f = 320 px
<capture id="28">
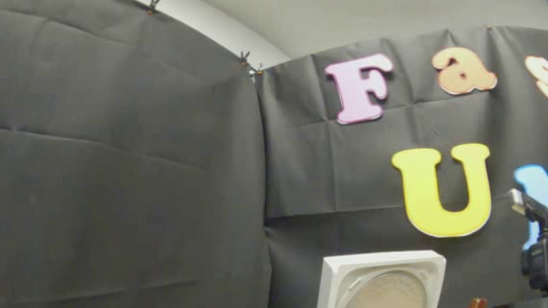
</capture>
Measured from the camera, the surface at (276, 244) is 119.8 cm away.
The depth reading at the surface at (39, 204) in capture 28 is 50.3 cm.
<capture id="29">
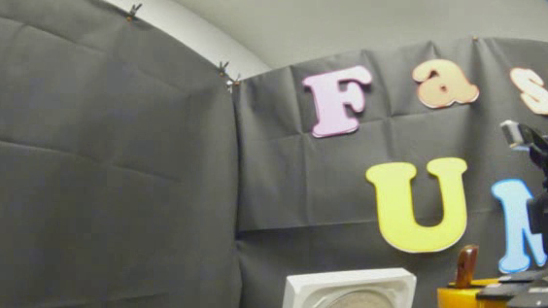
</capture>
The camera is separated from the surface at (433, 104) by 107.0 cm.
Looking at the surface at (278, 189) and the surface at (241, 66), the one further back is the surface at (241, 66).
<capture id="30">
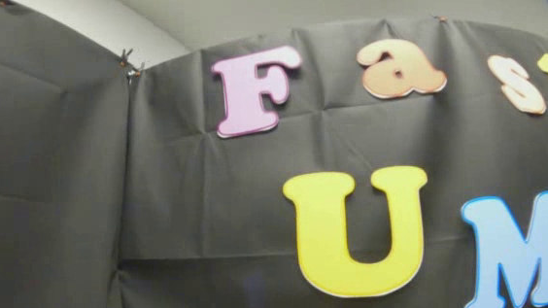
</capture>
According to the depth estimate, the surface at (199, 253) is 78.4 cm from the camera.
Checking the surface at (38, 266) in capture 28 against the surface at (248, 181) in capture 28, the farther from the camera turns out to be the surface at (248, 181) in capture 28.
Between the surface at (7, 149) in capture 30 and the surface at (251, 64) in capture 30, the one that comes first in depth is the surface at (7, 149) in capture 30.
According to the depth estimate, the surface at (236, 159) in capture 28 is 121.1 cm from the camera.
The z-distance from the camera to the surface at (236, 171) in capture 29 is 136.1 cm.
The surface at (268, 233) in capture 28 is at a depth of 124.0 cm.
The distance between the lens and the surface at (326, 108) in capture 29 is 129.4 cm.
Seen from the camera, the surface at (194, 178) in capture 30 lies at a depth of 90.1 cm.
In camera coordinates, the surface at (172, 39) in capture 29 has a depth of 123.7 cm.
